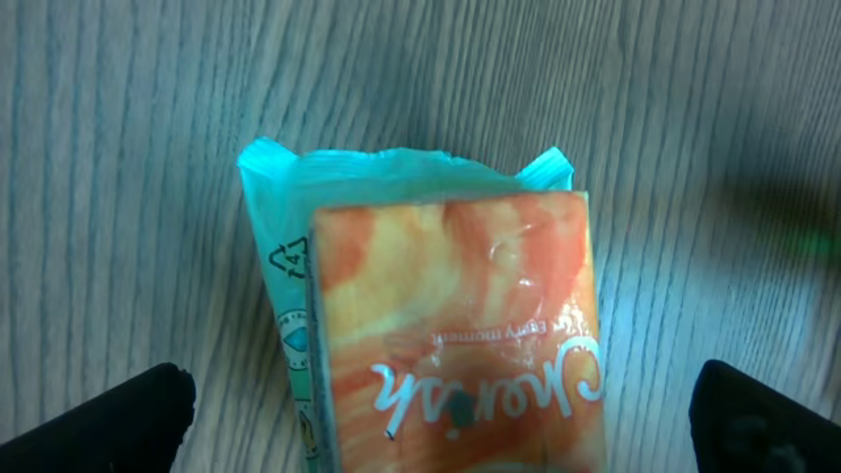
Up or down in image to aim the gripper at the snack bag at [454, 319] ... up
sideways alignment to the snack bag at [454, 319] ... 0.7cm right
